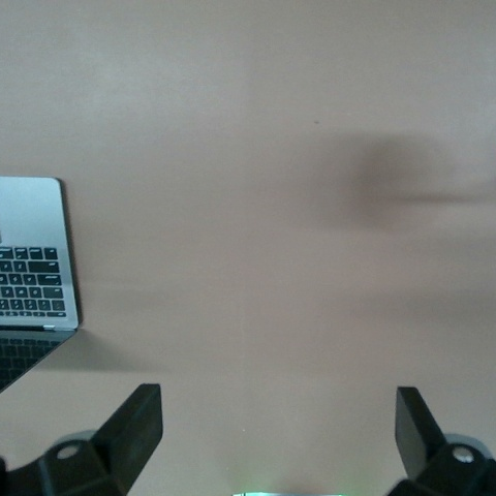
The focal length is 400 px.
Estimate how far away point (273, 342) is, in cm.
57.6
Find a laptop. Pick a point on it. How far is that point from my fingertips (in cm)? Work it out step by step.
Where the fingertips would meet: pixel (282, 395), depth: about 16.4 cm
Laptop: pixel (27, 314), depth: about 55.3 cm
Forward = object depth - fingertip depth = 55.3 - 16.4 = 38.9 cm
Right of the fingertips: about -38.2 cm
Down from the fingertips: about 3.1 cm
Distance = sqrt(forward^2 + right^2 + down^2) = sqrt(38.9^2 + (-38.2)^2 + 3.1^2) = 54.6 cm
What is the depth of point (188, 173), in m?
0.514
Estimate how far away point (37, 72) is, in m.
0.480
